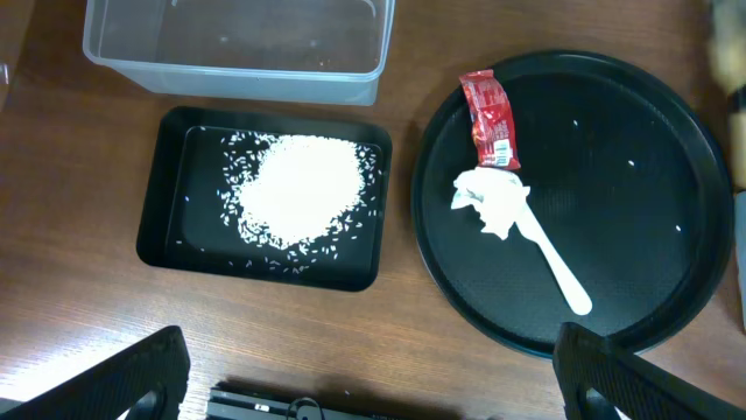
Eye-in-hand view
Query: The red sauce packet at pixel x=493, y=132 width, in centimeters? Round it.
Result: 5
Query: I need the length of the red sauce packet at pixel x=493, y=132. Give it in centimeters. Round it.
Result: 12
